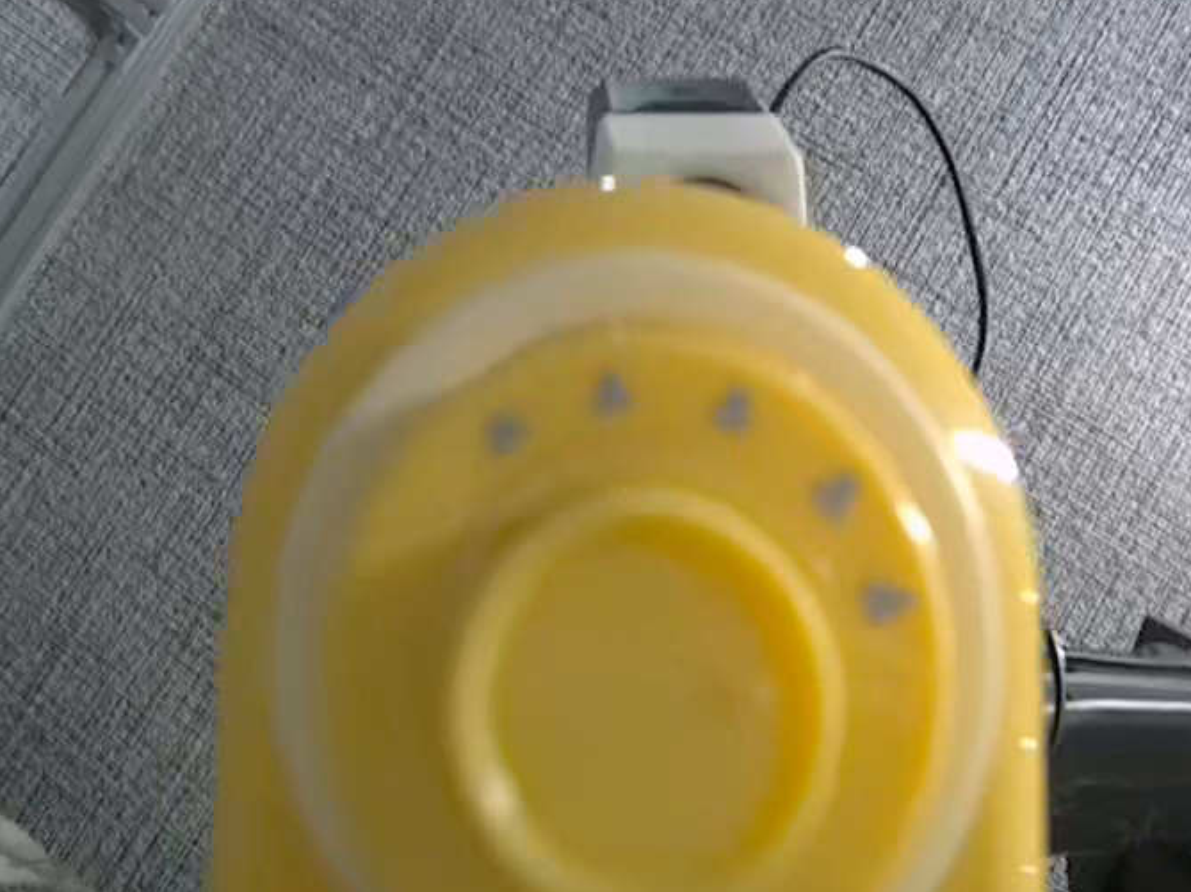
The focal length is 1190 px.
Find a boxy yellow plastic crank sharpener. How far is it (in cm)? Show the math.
Location: (739, 723)
Opposite edges: (219, 762), (1042, 762)
Apparent size = 1042 - 219 = 823 px
True size ≈ 4.7 cm
Distance = focal length · true size / apparent size = 1190 · 4.7 / 823 = 6.8 cm
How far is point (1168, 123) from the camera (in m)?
0.78
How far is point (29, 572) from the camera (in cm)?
82.2
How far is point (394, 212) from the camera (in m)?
0.84
